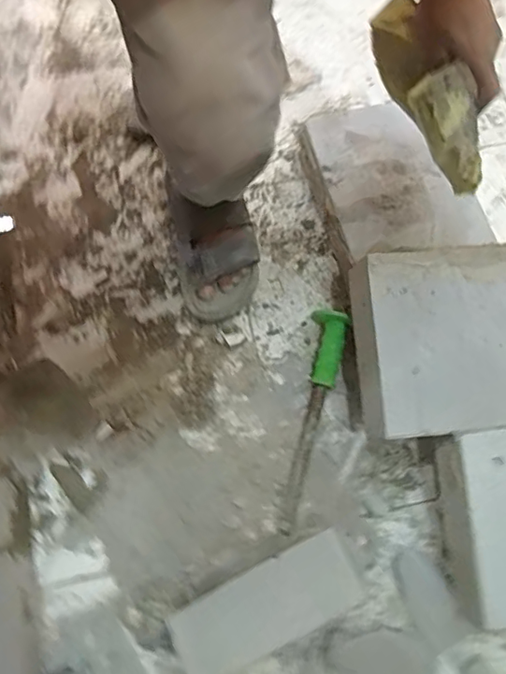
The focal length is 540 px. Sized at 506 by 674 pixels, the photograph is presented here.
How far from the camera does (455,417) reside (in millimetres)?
578

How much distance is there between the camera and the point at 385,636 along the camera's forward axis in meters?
0.625

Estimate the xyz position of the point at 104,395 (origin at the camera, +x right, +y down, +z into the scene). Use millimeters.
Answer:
(-197, 78, 720)

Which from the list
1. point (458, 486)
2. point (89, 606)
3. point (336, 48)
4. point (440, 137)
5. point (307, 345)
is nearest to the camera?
point (440, 137)

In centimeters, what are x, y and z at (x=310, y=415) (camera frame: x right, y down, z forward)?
(7.3, 10.1, 69.7)

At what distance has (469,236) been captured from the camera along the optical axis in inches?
28.59

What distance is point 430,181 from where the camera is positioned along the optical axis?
0.744 metres

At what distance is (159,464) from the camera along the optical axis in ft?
2.267

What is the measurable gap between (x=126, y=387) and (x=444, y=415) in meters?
0.402

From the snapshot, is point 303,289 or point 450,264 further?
point 303,289

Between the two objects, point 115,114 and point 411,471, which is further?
point 115,114

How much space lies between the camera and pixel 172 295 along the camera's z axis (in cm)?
77.1

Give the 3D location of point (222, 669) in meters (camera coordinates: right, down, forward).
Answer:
(-0.032, 0.349, 0.578)

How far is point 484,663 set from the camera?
61.8 cm

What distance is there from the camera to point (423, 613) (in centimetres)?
62.8

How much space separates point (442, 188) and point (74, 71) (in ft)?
2.061

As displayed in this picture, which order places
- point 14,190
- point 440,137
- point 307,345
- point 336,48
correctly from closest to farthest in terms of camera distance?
point 440,137, point 307,345, point 14,190, point 336,48

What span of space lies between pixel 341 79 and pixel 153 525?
29.93 inches

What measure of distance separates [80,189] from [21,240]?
11.8cm

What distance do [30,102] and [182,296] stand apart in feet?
1.437

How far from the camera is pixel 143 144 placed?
84.5cm

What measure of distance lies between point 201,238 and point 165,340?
0.489ft
